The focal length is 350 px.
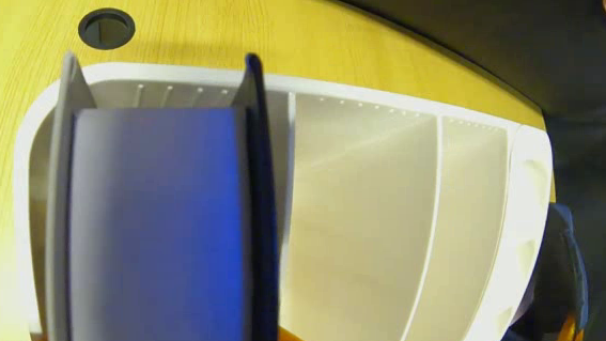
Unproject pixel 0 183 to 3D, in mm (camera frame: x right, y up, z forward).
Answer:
(-232, -12, 190)

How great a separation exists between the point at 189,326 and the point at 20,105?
0.882 ft

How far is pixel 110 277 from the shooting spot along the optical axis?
5.9 cm

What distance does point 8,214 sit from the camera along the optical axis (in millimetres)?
191

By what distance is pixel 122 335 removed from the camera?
0.056 metres

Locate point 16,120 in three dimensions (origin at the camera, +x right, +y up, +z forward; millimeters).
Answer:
(-226, 49, 201)

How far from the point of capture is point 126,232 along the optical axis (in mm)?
63

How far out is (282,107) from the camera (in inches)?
5.19

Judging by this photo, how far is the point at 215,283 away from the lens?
67 mm

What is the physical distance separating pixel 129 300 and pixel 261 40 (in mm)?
335

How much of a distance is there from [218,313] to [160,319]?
12mm

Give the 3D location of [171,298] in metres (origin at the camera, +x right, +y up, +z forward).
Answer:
(-0.025, -0.031, 0.063)

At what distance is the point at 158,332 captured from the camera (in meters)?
0.059

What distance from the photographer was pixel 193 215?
70 mm

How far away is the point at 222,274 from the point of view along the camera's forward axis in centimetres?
6.9

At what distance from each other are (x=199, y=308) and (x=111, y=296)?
0.062 feet
